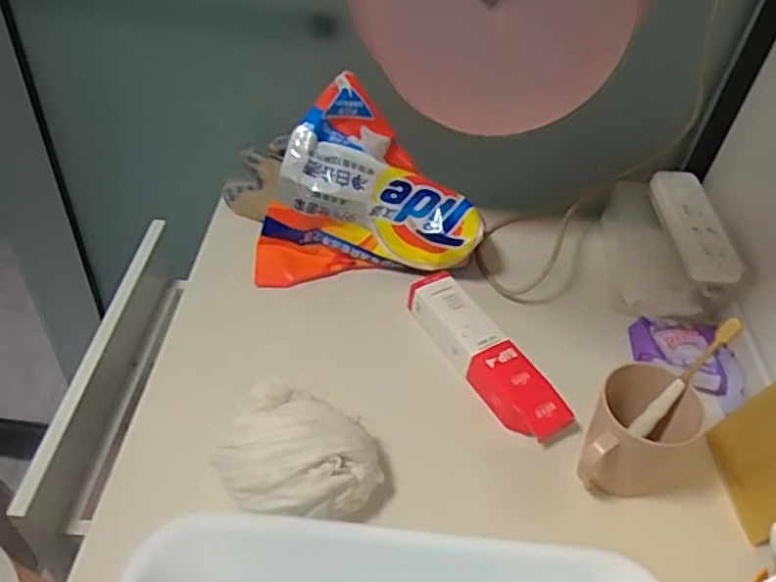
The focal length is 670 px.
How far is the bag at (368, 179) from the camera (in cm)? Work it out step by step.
Opposite edges: (261, 228), (483, 228)
Physical size ≈ 25.2 cm
Size in the image = 483 - 261 = 222 px
Depth = focal length × physical size / size in the image = 670 × 25.2 / 222 = 76.1 cm
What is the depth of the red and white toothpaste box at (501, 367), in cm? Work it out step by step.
Opposite edges: (421, 278), (552, 436)
Physical size ≈ 21.0 cm
Size in the image = √((552 - 421)² + (436 - 278)²) = 205 px
Depth = focal length × physical size / size in the image = 670 × 21.0 / 205 = 68.6 cm
